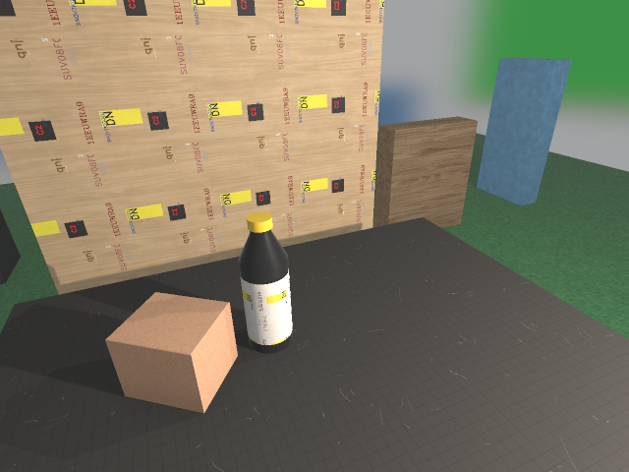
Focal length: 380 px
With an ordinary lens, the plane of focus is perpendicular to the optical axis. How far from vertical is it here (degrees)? Around 27 degrees.
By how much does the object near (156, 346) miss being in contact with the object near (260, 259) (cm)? Around 2.2 centimetres.
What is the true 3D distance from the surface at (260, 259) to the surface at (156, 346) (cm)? Around 14.5 centimetres.
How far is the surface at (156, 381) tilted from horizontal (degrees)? Around 90 degrees.
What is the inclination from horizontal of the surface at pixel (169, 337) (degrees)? Around 0 degrees.
